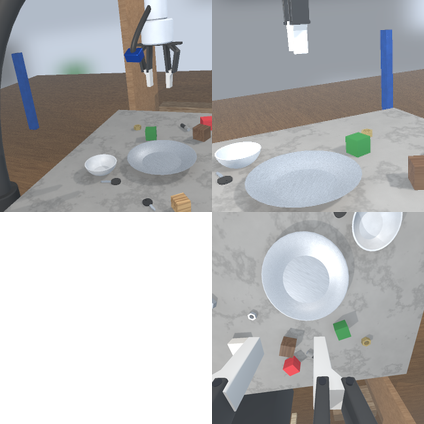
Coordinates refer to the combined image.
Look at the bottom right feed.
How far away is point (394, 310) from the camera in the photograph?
362 millimetres

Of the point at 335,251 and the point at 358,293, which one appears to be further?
the point at 358,293

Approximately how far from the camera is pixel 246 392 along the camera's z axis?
51.6 cm

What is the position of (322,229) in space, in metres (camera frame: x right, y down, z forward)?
(0.009, -0.187, 0.265)

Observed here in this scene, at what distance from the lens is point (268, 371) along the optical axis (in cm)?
46.2

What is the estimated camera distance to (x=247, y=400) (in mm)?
1207

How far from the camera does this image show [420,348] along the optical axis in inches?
56.79

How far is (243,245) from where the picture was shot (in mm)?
273

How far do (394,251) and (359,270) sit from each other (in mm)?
85

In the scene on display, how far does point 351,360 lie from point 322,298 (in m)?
0.259

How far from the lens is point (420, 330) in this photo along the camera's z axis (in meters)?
1.326

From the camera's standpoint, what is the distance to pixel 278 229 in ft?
0.863

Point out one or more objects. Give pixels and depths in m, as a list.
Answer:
- nut [251, 317]: 0.351 m
- plate [305, 276]: 0.305 m
- cube [342, 330]: 0.343 m
- battery [310, 354]: 0.412 m
- bowl [375, 229]: 0.265 m

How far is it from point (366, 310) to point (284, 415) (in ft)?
4.851

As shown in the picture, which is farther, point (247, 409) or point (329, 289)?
point (247, 409)

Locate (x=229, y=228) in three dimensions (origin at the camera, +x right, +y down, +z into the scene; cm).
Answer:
(-18.2, -18.5, 25.8)

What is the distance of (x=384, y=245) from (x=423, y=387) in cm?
236.1
